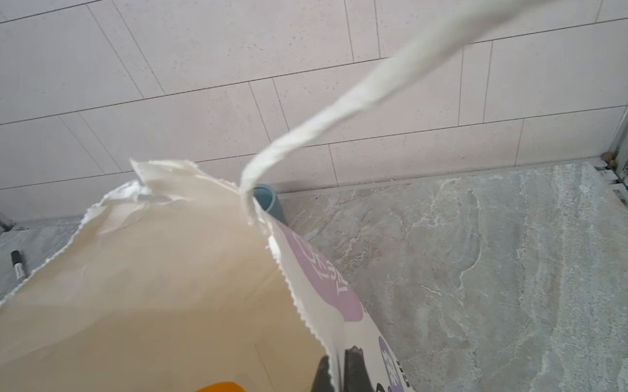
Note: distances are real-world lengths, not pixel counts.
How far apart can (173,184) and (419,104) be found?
0.434 metres

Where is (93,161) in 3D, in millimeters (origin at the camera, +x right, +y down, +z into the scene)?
(-397, -60, 635)

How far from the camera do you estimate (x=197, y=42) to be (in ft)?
1.532

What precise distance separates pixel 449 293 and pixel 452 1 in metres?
0.342

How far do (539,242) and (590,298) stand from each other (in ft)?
0.266

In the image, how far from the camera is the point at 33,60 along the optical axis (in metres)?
0.512

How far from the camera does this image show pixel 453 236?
0.450m

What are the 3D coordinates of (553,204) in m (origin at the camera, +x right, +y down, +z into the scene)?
(0.347, 0.012, 0.444)

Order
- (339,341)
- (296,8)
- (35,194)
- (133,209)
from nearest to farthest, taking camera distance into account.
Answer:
(339,341) → (133,209) → (296,8) → (35,194)

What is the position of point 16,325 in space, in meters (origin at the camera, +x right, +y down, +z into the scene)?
(-0.121, 0.049, 0.147)

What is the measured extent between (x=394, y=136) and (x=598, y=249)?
0.309 meters

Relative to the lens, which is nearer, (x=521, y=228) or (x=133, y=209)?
(x=133, y=209)

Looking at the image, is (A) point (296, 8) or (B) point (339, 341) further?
(A) point (296, 8)

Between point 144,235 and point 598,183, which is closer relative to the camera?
point 144,235

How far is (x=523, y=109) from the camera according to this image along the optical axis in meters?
0.469

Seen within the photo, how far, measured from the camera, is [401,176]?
581mm

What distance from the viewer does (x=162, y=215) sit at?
0.142 metres

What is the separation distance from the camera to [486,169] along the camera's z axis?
0.536 meters

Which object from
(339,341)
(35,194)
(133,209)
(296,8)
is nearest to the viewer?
(339,341)

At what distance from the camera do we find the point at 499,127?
0.494 m

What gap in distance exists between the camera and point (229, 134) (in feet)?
1.855

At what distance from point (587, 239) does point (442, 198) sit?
0.190 m

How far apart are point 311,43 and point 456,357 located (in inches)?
16.01
